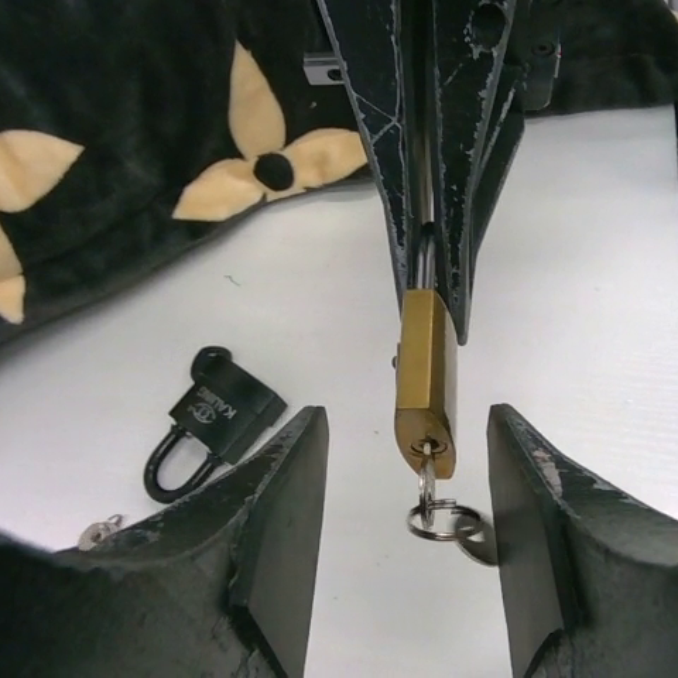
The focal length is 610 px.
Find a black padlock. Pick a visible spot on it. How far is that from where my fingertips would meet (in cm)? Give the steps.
Where the fingertips would meet: at (408, 417), depth ≈ 14.9 cm
Black padlock: at (229, 406), depth ≈ 35.2 cm
Ahead = object depth - fingertip depth = 35.2 - 14.9 = 20.3 cm
Right of the fingertips ≈ -10.6 cm
Down from the fingertips ≈ 1.9 cm
Straight-line distance = √(ahead² + right² + down²) = √(20.3² + (-10.6)² + 1.9²) = 23.0 cm
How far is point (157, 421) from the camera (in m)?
0.386
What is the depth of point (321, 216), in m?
0.462
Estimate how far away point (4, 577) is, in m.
0.036
